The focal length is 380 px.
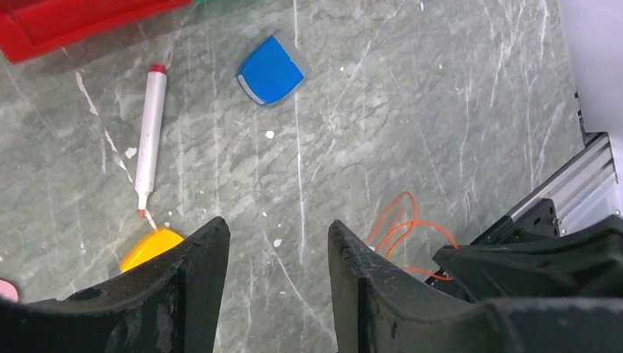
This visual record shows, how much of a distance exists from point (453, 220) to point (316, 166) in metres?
0.200

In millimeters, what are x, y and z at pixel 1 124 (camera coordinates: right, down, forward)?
(-197, -33, 230)

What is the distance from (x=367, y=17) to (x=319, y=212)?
196 millimetres

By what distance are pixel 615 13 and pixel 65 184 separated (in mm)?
707

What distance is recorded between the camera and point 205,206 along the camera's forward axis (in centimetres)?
30.1

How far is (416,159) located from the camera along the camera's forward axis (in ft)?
1.369

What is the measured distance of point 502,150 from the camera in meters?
0.493

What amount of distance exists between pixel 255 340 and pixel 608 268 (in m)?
0.259

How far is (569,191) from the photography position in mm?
582

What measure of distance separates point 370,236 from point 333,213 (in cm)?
5.4

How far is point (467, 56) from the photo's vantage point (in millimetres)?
452

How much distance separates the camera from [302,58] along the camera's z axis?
0.315m

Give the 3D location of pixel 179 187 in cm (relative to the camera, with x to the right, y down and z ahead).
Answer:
(-10.3, 0.8, 28.9)

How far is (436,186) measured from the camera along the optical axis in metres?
0.435

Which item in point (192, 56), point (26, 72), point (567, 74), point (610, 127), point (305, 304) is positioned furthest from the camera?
point (610, 127)

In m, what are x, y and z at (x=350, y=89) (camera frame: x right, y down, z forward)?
(0.037, -0.083, 0.368)

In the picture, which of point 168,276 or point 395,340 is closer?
point 395,340

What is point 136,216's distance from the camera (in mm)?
275

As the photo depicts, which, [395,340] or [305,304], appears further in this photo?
[305,304]

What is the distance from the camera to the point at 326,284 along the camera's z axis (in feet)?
1.196

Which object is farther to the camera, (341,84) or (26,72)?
(341,84)

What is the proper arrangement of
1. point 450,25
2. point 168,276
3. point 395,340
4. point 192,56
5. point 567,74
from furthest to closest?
point 567,74
point 450,25
point 192,56
point 168,276
point 395,340

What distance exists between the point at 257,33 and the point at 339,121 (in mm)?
109
